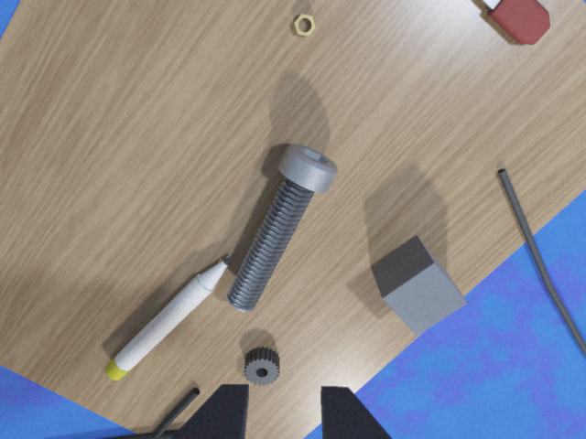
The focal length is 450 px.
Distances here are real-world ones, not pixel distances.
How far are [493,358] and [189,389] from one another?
0.225m

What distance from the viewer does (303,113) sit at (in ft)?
0.821

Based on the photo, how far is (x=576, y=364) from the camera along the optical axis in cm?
33.1

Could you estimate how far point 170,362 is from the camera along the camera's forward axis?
320mm

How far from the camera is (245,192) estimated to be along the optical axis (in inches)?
10.58

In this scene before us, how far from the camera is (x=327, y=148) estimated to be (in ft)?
0.849

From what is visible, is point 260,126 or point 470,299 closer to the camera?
point 260,126

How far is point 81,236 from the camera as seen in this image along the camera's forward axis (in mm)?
278

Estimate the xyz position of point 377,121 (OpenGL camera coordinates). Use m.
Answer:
(0.048, 0.056, -0.253)

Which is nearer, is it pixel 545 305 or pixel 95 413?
pixel 545 305

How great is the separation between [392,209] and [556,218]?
4.15 inches

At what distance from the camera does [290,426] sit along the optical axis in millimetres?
349

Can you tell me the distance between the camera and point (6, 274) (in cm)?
28.8

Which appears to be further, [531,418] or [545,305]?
[531,418]

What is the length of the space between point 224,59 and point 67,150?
4.14 inches

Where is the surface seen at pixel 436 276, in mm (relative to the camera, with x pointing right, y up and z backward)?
(82, -33, -253)

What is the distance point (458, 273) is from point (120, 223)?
22.0cm
